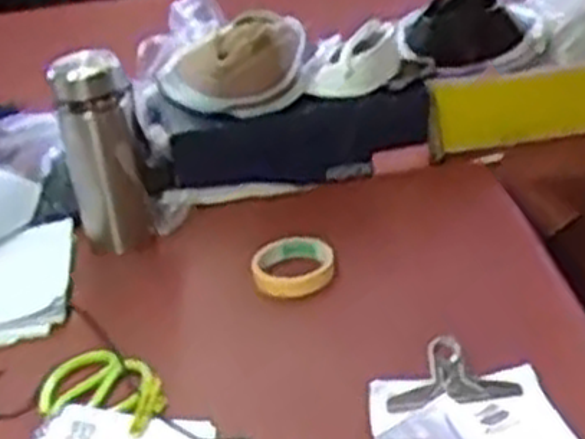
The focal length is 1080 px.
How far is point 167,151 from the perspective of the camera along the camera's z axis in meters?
1.212

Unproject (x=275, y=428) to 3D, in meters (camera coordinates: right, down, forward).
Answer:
(-0.021, 0.248, 1.271)

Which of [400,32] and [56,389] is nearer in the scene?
[56,389]

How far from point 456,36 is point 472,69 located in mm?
42

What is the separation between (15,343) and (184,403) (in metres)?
0.203

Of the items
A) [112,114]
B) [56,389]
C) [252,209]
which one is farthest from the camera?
[252,209]

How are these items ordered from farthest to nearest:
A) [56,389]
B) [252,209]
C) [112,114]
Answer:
[252,209], [112,114], [56,389]

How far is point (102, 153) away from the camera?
3.746 feet

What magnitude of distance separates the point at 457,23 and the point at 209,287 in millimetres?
416

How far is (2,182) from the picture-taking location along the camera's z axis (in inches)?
50.26

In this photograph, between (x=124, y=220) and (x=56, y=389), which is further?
(x=124, y=220)

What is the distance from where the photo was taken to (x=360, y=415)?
51.10 inches

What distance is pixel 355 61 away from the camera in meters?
1.207

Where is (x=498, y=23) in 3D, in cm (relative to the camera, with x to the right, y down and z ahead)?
(24.2, -23.0, 127.9)

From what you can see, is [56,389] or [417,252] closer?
[56,389]

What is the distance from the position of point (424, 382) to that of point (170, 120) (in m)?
0.456

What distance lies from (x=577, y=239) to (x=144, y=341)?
525 mm

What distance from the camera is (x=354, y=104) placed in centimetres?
121.1

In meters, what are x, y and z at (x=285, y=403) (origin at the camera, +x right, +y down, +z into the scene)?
(-0.009, 0.217, 1.263)

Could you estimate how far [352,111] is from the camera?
3.985 ft

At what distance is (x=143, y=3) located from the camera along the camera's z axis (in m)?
2.255

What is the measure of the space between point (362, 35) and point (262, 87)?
5.07 inches

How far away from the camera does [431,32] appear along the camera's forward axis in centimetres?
124.6
